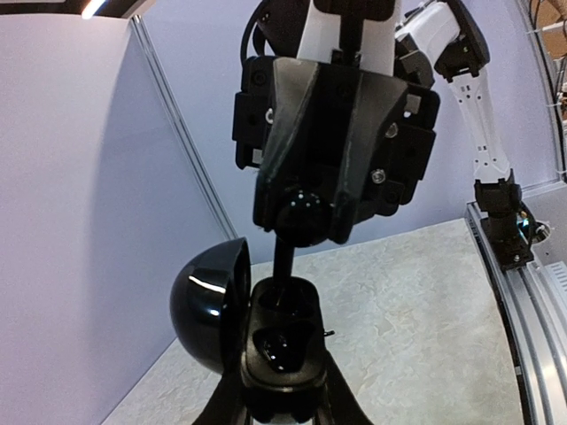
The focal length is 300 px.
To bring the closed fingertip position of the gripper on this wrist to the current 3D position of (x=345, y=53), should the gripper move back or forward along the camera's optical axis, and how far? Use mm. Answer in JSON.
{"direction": "forward", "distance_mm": 37}

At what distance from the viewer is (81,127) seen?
2.007 ft

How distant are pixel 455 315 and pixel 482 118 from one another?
0.318 m

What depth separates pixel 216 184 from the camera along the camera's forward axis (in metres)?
0.974

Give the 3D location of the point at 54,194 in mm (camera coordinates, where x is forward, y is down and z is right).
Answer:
(525, -30, -489)

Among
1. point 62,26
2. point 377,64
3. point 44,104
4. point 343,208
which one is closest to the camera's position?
point 343,208

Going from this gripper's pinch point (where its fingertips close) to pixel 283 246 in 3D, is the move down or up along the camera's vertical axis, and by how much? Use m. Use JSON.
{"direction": "up", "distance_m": 0.042}

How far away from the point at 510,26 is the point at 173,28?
0.957 meters

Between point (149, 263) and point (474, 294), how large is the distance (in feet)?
2.367

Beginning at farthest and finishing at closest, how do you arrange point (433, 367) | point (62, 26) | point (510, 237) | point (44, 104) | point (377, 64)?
point (62, 26) → point (44, 104) → point (510, 237) → point (433, 367) → point (377, 64)

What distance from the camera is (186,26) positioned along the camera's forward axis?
78.8 centimetres

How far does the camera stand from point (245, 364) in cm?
6.4

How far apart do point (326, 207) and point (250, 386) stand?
4.8 centimetres

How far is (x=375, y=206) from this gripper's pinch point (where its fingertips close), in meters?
0.088

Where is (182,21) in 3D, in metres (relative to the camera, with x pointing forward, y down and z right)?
(0.786, -0.584, -0.310)

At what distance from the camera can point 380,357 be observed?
40.2 cm

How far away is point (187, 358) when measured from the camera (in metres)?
0.585

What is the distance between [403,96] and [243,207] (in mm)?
878

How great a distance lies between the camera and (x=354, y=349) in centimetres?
44.1

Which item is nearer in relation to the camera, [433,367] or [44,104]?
[433,367]

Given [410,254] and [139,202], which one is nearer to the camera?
[410,254]

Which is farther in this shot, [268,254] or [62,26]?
[268,254]

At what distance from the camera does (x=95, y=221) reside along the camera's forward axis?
0.602m

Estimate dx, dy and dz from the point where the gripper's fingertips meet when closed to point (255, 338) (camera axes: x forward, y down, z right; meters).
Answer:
(-0.023, -0.020, -0.007)

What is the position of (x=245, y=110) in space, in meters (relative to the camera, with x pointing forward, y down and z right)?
(0.146, -0.049, -0.018)

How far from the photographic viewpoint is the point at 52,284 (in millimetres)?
476

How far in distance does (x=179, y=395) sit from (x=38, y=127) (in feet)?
2.101
